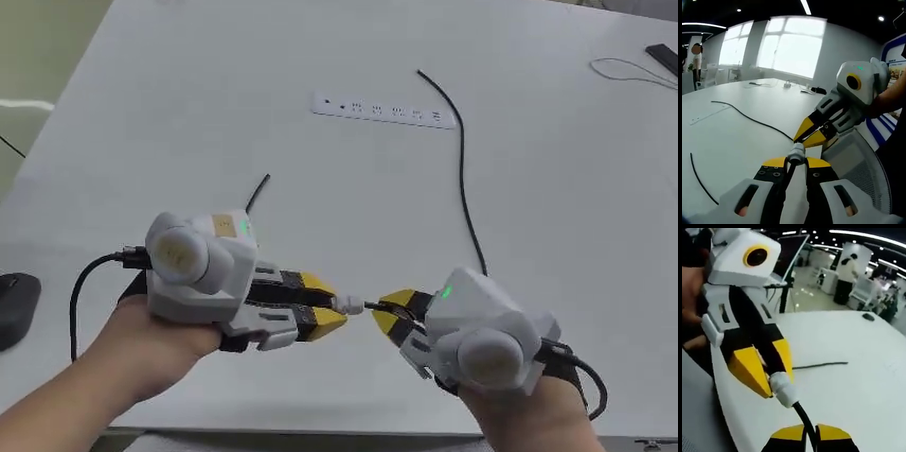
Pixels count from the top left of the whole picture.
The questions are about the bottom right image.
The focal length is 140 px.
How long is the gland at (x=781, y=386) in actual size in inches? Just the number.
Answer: 1.3
